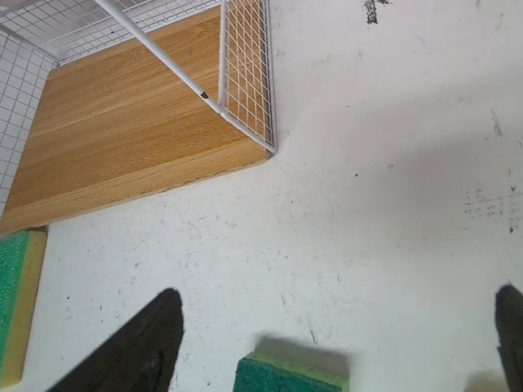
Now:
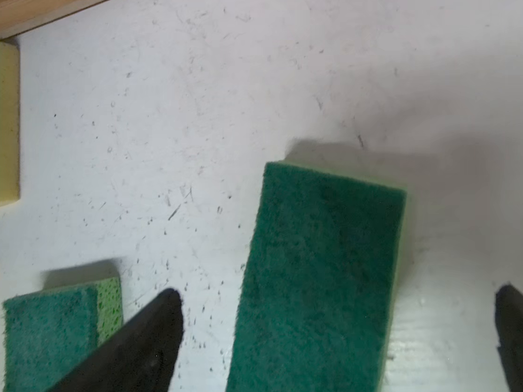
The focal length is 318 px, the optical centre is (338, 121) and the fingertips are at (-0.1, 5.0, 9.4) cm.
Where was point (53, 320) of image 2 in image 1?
out of view
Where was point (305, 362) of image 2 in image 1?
out of view
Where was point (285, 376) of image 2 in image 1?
out of view
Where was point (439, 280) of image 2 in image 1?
out of view
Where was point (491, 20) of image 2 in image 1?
[401, 242]
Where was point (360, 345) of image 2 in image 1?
out of view
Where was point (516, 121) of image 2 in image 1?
[421, 325]
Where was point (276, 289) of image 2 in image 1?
out of view
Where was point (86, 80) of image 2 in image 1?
[100, 267]
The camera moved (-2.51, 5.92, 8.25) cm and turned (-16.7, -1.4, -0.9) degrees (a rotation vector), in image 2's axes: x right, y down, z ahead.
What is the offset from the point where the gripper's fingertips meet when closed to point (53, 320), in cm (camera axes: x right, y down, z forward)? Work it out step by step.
In image 1: out of view, so can't triangulate
Depth by eye: about 18.1 cm
Right of the camera: about -16.4 cm
Down from the camera: about 10.7 cm
From the fingertips = (right, down, depth) - fingertips = (-16.4, 10.7, 18.1) - (-0.1, 5.0, 9.4) = (-16.3, 5.7, 8.7) cm
Between the fingers? no
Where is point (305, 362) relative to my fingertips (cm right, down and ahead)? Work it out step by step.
In image 1: out of view, so can't triangulate
Depth by eye: about 13.8 cm
Right of the camera: about -1.5 cm
Down from the camera: about 9.9 cm
From the fingertips = (right, down, depth) - fingertips = (-1.5, 9.9, 13.8) - (-0.1, 5.0, 9.4) = (-1.4, 4.9, 4.4) cm
Between the fingers? no
